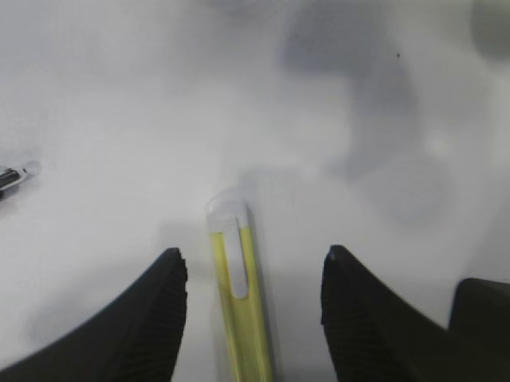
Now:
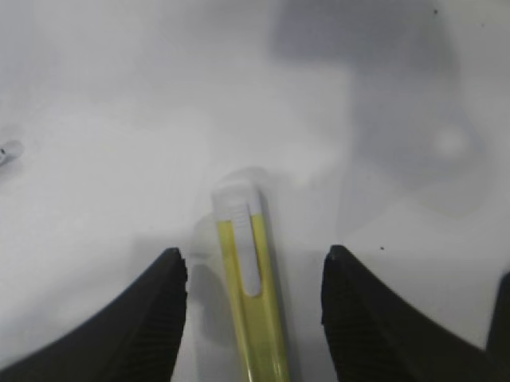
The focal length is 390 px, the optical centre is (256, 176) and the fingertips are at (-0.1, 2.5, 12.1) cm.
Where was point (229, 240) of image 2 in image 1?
[220, 250]
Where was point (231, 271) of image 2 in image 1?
[221, 277]
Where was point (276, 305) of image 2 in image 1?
[260, 308]
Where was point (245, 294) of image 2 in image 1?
[233, 296]
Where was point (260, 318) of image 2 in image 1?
[247, 319]
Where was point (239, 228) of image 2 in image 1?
[229, 239]
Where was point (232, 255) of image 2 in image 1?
[222, 263]
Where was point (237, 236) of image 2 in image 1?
[227, 246]
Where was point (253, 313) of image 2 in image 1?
[240, 315]
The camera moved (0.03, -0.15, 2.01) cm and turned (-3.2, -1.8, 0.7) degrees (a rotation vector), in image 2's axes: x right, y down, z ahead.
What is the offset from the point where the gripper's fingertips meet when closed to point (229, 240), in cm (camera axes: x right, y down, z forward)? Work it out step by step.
Same point in image 1: (220, 250)
Lens distortion: small
Corrected for the turn = (220, 250) rotated by (3.2, 1.8, -0.7) degrees = (233, 228)
Disparity in y = 228 - 240 = -12 px
Pixels from centre = 228 - 176 = 52 px
Depth = (focal length * move down - pixels from centre * move ahead) / disparity = (390 * (-0.15) - 52 * 2.01) / (-12) = (-58.5 - 104.52) / (-12) = -163.02 / (-12) = 13.6 cm
Right of the camera = (x - centre x) * depth / focal length = (229 - 256) * 13.6 / 390 = -0.9 cm
Down from the camera = (y - centre y) * depth / focal length = (240 - 176) * 13.6 / 390 = 2.2 cm
Offset = (right, down, depth) - fingertips = (-0.9, 2.2, 13.6) - (-0.1, 2.5, 12.1) = (-0.8, -0.3, 1.5) cm
Between the fingers? no
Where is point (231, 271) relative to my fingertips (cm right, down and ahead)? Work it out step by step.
Same point in image 1: (221, 277)
Lens distortion: small
Corrected for the turn = (221, 277) rotated by (3.2, 1.8, -0.7) degrees = (235, 254)
Disparity in y = 254 - 271 = -17 px
Pixels from centre = 254 - 176 = 78 px
Depth = (focal length * move down - pixels from centre * move ahead) / disparity = (390 * (-0.15) - 78 * 2.01) / (-17) = (-58.5 - 156.78) / (-17) = -215.28 / (-17) = 12.7 cm
Right of the camera = (x - centre x) * depth / focal length = (231 - 256) * 12.7 / 390 = -0.8 cm
Down from the camera = (y - centre y) * depth / focal length = (271 - 176) * 12.7 / 390 = 3.1 cm
Offset = (right, down, depth) - fingertips = (-0.8, 3.1, 12.7) - (-0.1, 2.5, 12.1) = (-0.7, 0.6, 0.6) cm
Between the fingers? yes
